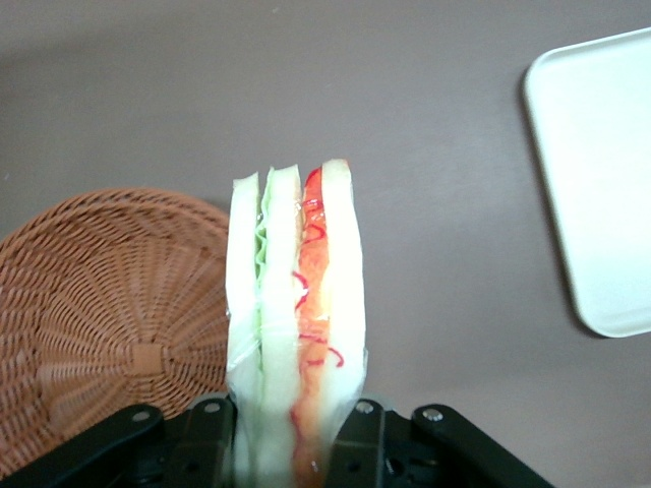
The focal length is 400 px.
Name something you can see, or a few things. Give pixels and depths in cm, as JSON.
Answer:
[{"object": "basket", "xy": [112, 315], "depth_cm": 34.8}, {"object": "sandwich", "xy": [295, 305], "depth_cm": 11.7}, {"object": "tray", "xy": [600, 193], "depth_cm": 35.6}]

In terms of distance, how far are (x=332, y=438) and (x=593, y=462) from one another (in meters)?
0.370

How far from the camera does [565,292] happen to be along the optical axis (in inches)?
14.05

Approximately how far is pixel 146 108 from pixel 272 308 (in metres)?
0.331

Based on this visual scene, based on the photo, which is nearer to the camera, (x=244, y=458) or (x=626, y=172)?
(x=244, y=458)

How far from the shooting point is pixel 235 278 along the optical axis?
0.404ft

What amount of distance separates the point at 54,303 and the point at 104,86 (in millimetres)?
206

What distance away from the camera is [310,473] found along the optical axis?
10.4cm

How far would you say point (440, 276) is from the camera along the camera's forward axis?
360 mm

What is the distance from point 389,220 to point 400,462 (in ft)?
0.898

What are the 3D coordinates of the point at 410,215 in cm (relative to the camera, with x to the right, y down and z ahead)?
(7.5, -3.2, 36.2)

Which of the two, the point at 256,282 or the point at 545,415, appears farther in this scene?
the point at 545,415

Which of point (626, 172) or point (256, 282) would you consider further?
point (626, 172)

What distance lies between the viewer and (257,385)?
112mm

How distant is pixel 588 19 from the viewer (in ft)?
1.188

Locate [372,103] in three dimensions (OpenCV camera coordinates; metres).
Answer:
(0.041, -0.136, 0.365)

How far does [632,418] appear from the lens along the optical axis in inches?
13.92

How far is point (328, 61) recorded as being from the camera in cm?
36.6
